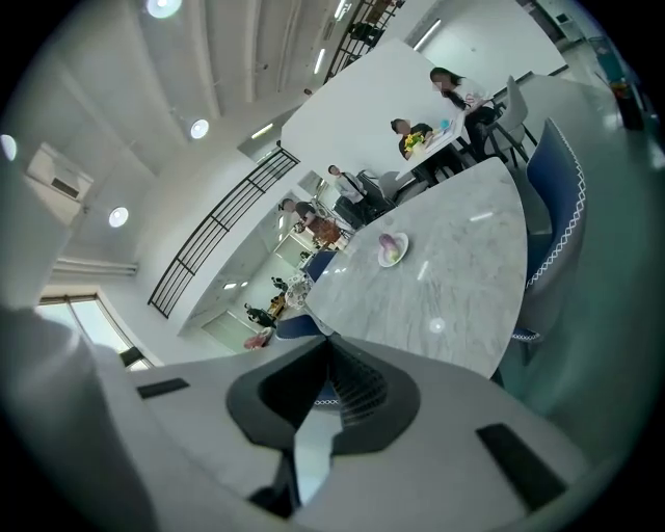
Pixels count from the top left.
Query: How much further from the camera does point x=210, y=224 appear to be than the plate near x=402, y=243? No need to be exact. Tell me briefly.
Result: 3.0 meters.
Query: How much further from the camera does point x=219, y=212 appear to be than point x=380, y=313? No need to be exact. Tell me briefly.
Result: 3.2 meters.
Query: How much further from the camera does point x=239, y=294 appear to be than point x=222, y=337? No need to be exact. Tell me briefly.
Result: 1.5 meters.
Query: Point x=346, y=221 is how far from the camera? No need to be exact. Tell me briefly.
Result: 4.2 meters from the camera.
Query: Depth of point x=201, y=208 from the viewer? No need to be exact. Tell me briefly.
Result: 3.5 meters from the camera.
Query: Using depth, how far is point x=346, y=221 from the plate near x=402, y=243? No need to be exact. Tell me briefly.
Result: 3.9 meters or so.
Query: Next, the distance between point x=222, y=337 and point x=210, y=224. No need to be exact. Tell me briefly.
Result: Roughly 3.9 meters.
